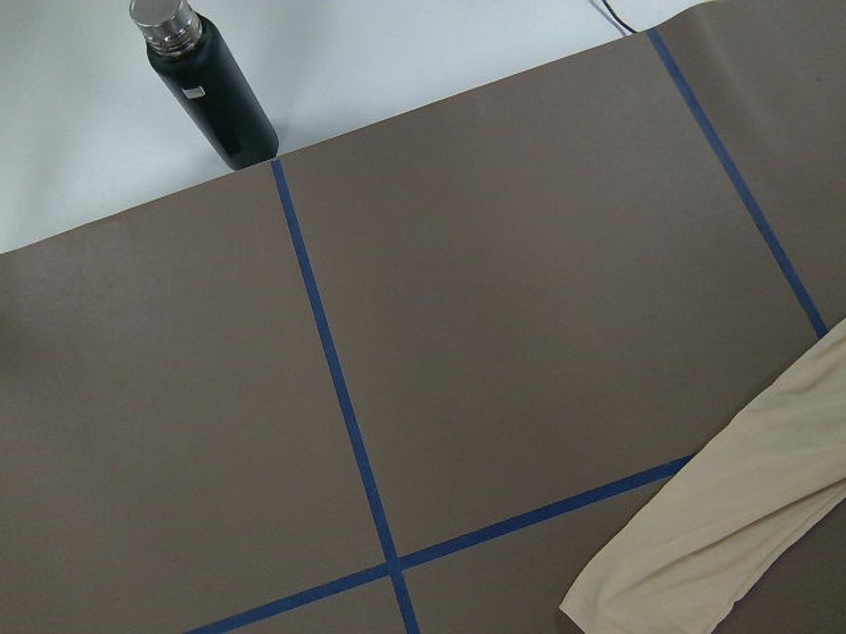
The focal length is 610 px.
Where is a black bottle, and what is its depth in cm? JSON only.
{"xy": [208, 89], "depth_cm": 57.9}
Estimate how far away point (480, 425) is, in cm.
51.8
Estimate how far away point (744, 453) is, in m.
0.49
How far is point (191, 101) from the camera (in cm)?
58.6
